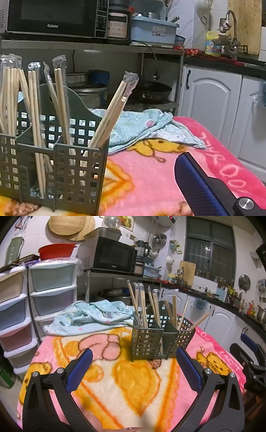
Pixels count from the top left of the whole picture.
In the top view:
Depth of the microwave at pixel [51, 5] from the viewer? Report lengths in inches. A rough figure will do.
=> ~30 inches
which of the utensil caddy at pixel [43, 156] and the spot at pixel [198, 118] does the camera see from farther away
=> The spot at pixel [198, 118]
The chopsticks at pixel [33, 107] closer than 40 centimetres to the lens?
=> Yes
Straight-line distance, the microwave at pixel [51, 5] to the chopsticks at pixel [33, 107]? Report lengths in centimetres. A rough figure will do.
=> ~64 centimetres
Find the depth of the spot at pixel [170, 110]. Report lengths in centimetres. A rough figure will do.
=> ~157 centimetres
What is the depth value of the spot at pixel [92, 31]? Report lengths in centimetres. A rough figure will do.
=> ~93 centimetres
